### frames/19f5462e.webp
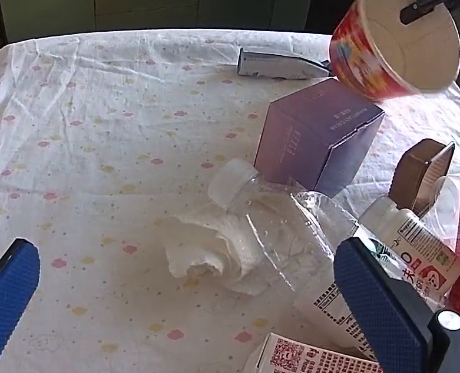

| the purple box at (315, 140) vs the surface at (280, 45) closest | The purple box at (315, 140). |
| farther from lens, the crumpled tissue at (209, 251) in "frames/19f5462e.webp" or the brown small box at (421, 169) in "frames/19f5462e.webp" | The brown small box. |
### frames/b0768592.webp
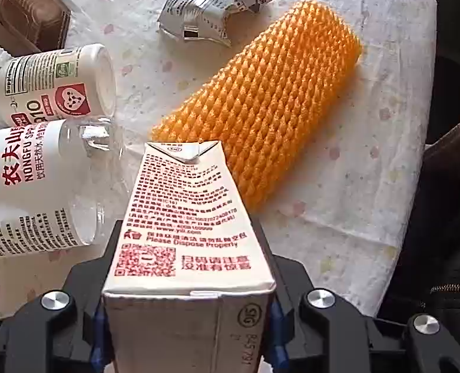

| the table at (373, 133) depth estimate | 0.21 m. |
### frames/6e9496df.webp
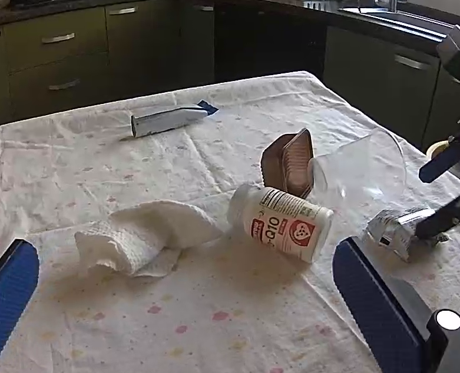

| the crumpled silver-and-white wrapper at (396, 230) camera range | 0.30 m. |
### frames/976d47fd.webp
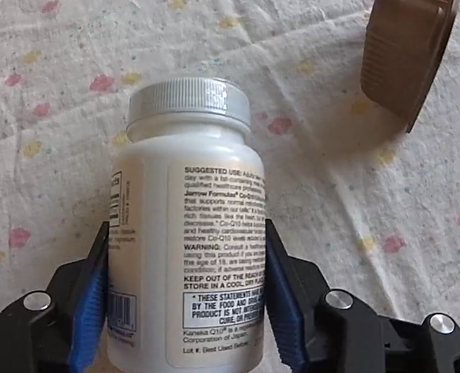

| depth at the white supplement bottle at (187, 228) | 0.09 m. |
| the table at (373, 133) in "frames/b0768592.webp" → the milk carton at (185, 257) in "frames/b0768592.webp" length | 0.17 m. |
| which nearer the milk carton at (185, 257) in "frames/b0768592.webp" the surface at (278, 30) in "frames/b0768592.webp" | The milk carton at (185, 257) in "frames/b0768592.webp". |
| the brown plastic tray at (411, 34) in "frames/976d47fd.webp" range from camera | 0.09 m. |
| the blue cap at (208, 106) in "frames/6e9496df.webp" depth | 0.51 m. |
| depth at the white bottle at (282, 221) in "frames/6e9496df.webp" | 0.28 m. |
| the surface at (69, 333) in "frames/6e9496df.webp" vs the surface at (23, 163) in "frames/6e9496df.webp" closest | The surface at (69, 333) in "frames/6e9496df.webp". |
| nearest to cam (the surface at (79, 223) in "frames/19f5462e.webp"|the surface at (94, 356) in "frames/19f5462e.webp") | The surface at (94, 356) in "frames/19f5462e.webp". |
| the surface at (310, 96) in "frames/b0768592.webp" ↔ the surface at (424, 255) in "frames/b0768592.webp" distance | 0.17 m. |
